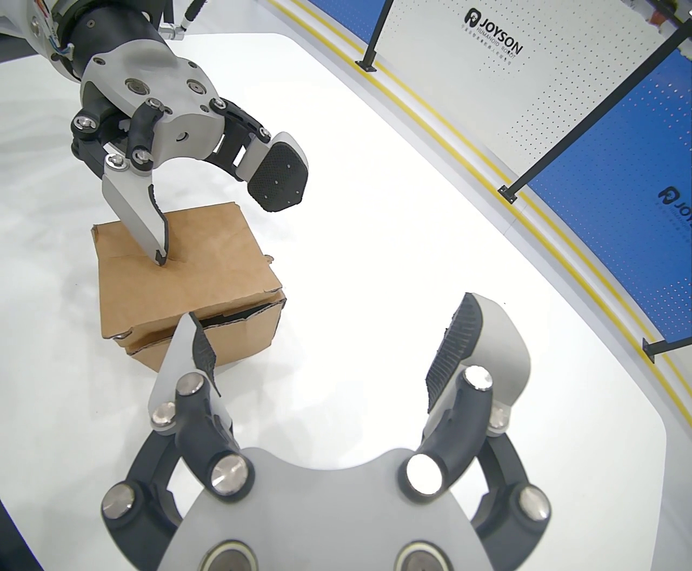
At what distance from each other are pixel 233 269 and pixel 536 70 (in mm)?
2145

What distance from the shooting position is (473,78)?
1.608 metres

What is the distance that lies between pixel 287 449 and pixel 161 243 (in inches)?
6.64

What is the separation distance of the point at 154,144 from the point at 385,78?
8.081 ft

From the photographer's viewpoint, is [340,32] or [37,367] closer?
[37,367]

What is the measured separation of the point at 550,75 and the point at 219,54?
190.0 cm

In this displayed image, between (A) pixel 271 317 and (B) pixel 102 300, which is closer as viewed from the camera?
(B) pixel 102 300

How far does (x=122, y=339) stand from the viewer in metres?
0.121

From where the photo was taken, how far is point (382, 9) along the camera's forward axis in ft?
5.552

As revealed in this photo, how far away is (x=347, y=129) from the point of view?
0.407 m

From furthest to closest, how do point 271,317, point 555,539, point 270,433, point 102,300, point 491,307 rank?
1. point 555,539
2. point 270,433
3. point 271,317
4. point 102,300
5. point 491,307

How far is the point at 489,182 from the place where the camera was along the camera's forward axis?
1791 millimetres

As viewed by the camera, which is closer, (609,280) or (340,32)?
(609,280)

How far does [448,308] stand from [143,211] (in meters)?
0.305

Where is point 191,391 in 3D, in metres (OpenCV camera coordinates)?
(-0.043, 0.031, 0.081)

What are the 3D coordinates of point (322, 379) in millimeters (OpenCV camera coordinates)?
(-11, 79, 232)

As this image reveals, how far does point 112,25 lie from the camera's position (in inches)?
5.29

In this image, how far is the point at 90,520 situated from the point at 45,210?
24.2 centimetres

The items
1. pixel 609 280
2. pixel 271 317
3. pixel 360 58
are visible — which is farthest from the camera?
pixel 360 58

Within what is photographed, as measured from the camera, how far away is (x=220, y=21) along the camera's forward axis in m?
1.599

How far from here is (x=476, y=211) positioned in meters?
0.427

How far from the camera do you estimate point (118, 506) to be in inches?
2.44

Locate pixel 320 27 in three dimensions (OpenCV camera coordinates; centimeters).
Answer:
(-10.1, -213.2, 197.0)
